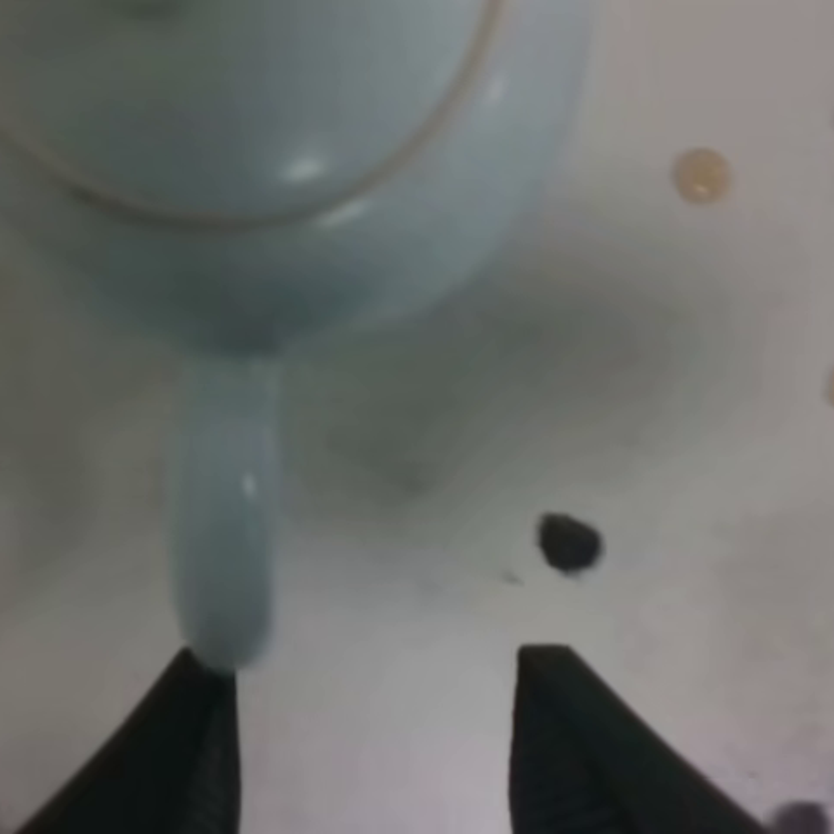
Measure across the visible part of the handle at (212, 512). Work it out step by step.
Physical span: about 1.6 cm
Edges: (173, 510), (274, 516)
Span in the image = sqrt((274 - 173)^2 + (516 - 510)^2) = 101 px
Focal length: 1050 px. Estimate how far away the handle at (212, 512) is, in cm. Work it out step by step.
Distance from the camera = focal length * physical span / span in the image = 1050 * 1.6 / 101 = 16.6 cm
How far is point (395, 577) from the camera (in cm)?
16.8
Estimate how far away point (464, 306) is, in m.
0.17
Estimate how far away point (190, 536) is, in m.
0.17
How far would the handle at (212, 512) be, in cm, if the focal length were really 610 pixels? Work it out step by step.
Distance from the camera = focal length * physical span / span in the image = 610 * 1.6 / 101 = 9.7 cm
